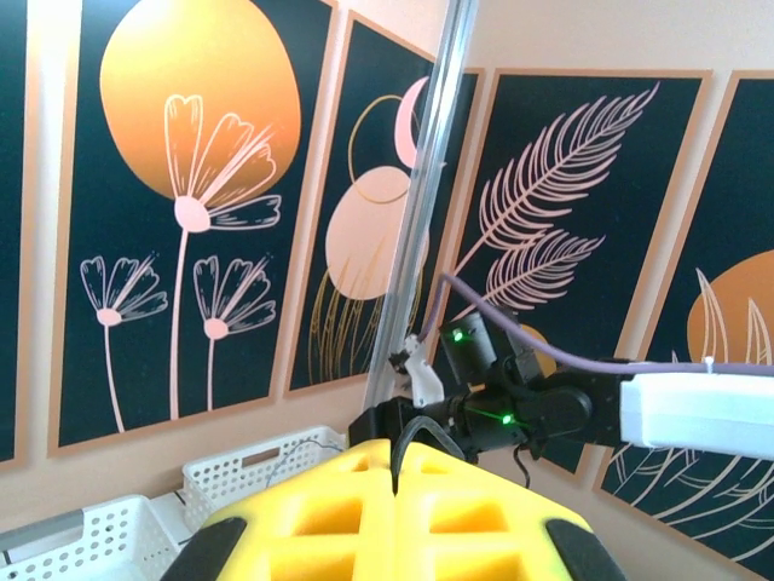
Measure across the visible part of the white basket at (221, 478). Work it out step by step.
Actual size ≈ 24.2 cm
Edges: (185, 500), (322, 426)
Apparent size = sqrt((322 - 185)^2 + (500 - 426)^2) = 156 px
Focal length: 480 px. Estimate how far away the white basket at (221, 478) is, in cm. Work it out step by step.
Distance from the camera = focal length * actual size / apparent size = 480 * 24.2 / 156 = 74.5 cm
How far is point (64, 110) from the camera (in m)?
0.479
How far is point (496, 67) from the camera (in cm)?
82.0
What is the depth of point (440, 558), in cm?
5.8
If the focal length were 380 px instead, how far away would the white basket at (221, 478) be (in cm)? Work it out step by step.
Distance from the camera = focal length * actual size / apparent size = 380 * 24.2 / 156 = 58.9 cm
